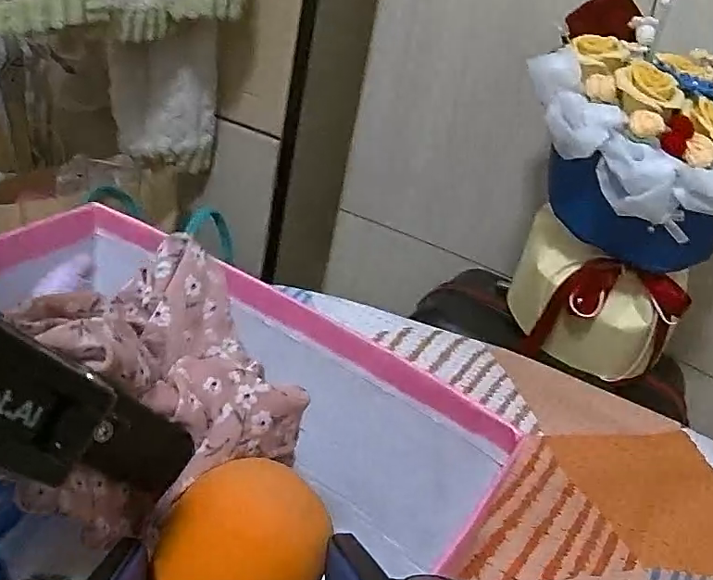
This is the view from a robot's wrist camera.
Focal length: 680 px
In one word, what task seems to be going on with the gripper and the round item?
grasping
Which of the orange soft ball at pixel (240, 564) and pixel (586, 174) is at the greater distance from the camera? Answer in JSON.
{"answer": "pixel (586, 174)"}
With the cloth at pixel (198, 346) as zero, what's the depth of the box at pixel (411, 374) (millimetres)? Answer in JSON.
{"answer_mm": 50}
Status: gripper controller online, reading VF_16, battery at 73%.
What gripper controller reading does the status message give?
VF_16
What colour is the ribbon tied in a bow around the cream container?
dark red
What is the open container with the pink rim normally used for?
storing things
